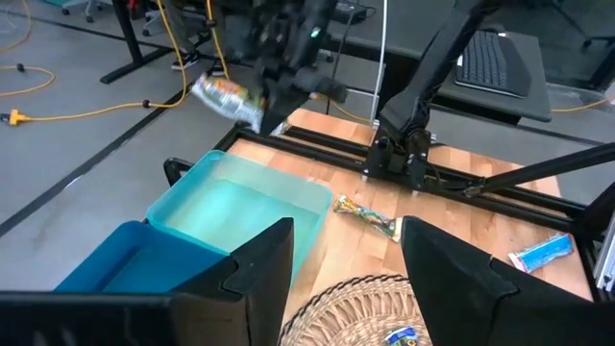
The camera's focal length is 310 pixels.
**Question:** Point x=219, y=180 or point x=289, y=328: which one is nearer the camera?
**Answer:** point x=289, y=328

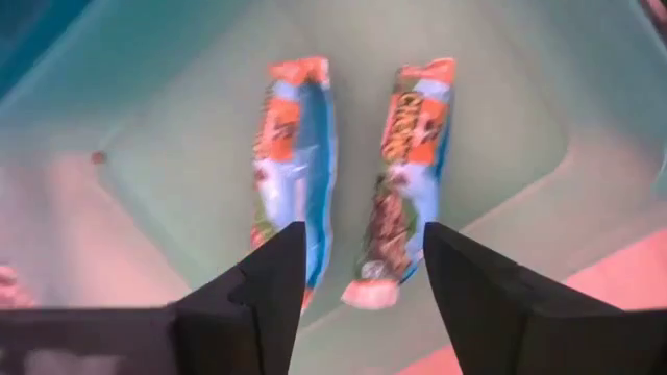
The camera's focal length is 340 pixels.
**Question:** Point x=553, y=272 or point x=290, y=254: which one is nearer the camera?
**Answer:** point x=290, y=254

